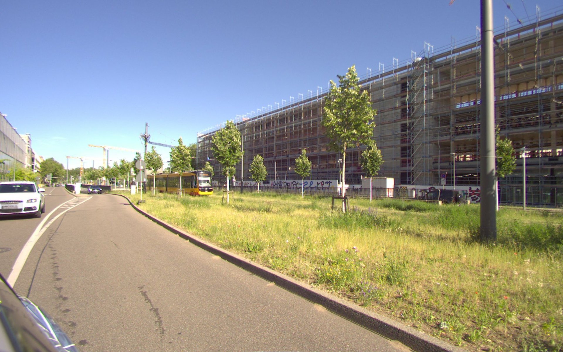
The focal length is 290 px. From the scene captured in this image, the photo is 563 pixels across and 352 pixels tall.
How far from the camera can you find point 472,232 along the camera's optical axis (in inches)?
339

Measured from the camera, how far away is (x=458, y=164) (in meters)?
40.8

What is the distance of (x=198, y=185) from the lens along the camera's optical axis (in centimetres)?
3890

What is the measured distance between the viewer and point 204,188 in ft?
126

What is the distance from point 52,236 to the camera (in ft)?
27.8

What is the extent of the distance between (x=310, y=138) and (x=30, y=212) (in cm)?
5474

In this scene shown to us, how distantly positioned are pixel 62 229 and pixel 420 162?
45.9 metres

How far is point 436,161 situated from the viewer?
44.0 meters

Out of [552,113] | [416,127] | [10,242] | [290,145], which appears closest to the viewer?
[10,242]

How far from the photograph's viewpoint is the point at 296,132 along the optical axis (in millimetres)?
67794

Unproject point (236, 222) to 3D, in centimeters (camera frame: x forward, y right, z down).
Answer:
(1083, -152, 170)

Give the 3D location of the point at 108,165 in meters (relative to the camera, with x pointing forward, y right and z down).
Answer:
(72.22, -41.65, -2.33)

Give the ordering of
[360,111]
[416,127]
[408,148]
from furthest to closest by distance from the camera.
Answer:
1. [408,148]
2. [416,127]
3. [360,111]

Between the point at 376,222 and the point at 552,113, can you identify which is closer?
the point at 376,222

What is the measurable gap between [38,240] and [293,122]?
215ft

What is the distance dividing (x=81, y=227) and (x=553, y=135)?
4829cm

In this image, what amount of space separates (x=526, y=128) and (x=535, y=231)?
118ft

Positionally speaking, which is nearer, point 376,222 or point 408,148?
point 376,222

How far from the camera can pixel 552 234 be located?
6.91 metres

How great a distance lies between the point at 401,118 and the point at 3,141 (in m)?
90.2

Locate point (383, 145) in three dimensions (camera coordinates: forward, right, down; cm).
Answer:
(5051, 1836, -494)

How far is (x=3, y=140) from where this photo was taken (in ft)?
233

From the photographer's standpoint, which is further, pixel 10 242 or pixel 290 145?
pixel 290 145
